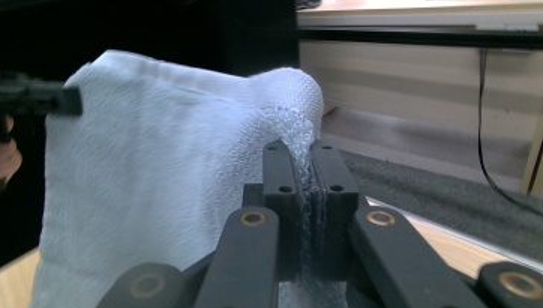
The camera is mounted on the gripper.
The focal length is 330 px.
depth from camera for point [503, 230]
4.0 ft
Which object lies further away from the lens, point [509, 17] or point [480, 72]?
point [480, 72]
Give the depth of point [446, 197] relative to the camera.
4.6 ft
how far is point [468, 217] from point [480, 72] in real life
1.8 ft
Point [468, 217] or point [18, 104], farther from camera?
point [468, 217]
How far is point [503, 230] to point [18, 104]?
4.8 ft
